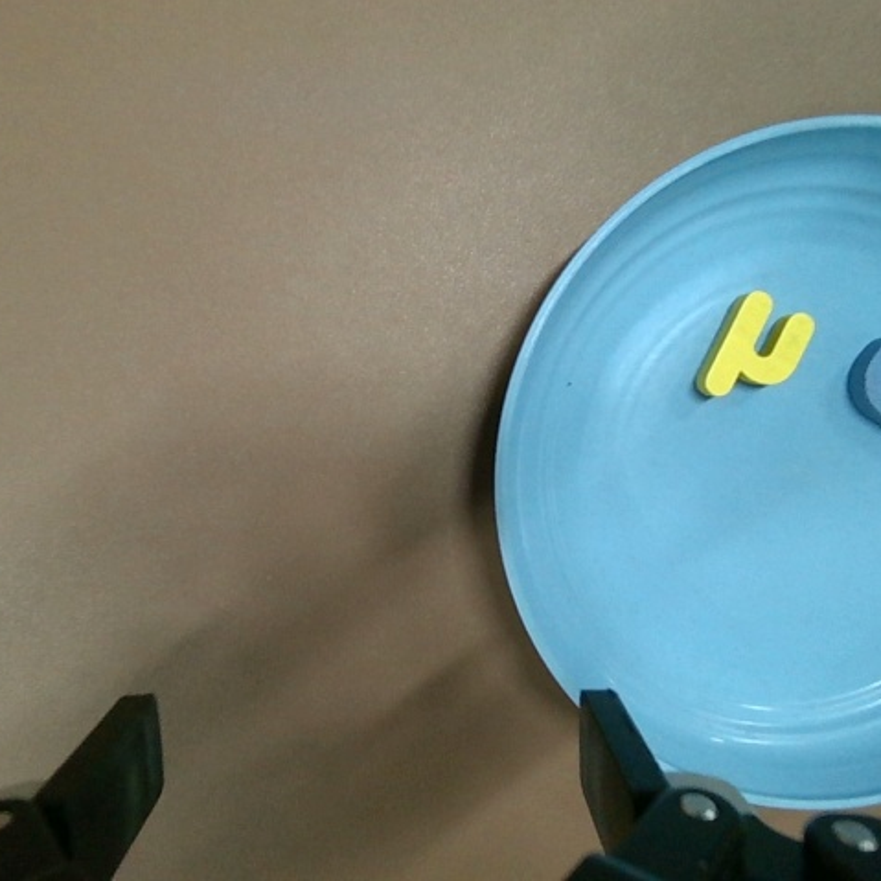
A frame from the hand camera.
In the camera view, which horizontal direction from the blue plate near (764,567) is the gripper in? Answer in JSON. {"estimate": "left"}
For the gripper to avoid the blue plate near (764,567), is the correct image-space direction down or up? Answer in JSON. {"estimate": "down"}
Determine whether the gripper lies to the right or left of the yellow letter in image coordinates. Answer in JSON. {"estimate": "left"}
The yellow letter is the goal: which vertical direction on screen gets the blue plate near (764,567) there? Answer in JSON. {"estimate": "up"}
